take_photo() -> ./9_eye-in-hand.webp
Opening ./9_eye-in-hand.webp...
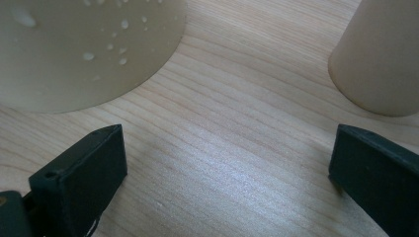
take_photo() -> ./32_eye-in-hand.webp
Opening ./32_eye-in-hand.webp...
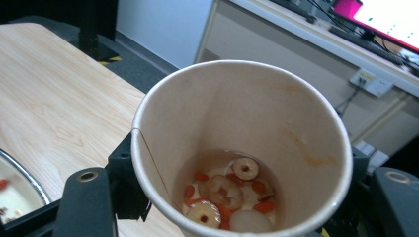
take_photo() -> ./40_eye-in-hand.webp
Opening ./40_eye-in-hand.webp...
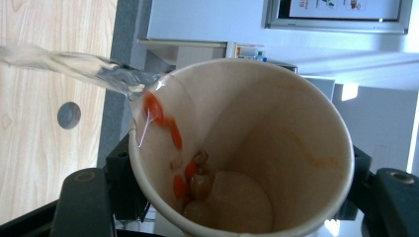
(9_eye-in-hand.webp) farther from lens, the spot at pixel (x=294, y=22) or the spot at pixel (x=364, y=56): spot at pixel (x=294, y=22)
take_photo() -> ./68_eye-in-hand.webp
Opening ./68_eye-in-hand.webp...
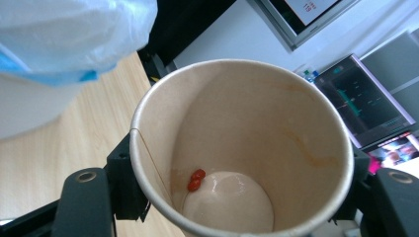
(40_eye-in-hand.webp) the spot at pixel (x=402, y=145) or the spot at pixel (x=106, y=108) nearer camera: spot at pixel (x=106, y=108)
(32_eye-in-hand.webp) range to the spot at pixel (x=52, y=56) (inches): 19.2
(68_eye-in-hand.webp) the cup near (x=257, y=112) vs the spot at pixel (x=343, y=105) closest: cup near (x=257, y=112)
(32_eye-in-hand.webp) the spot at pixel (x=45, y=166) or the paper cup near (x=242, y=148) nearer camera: paper cup near (x=242, y=148)
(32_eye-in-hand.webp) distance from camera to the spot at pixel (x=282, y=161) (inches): 4.5
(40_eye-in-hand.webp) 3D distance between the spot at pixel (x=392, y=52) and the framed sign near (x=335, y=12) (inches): 15.9
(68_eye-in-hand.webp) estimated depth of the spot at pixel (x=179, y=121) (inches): 4.2
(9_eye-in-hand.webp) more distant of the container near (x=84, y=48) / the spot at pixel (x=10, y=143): spot at pixel (x=10, y=143)
